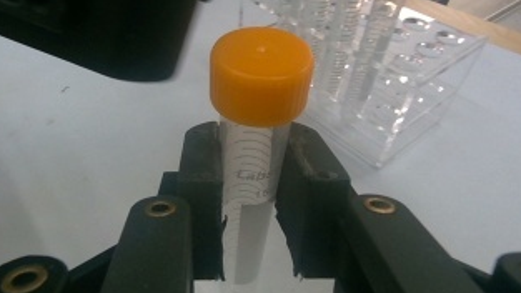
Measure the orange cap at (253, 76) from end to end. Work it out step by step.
Actual size ≈ 1.8 cm
Edge pixels: (210, 76), (310, 76)
Size in pixels = 310 − 210 = 100 px
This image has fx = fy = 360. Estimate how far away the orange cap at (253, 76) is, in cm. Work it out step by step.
Depth = focal length × actual size / size in pixels = 360 × 1.8 / 100 = 6.5 cm
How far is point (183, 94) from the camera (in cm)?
30.4
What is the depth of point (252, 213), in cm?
9.0
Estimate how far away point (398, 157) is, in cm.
25.7
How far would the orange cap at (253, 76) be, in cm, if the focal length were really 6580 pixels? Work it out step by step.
Depth = focal length × actual size / size in pixels = 6580 × 1.8 / 100 = 118.4 cm
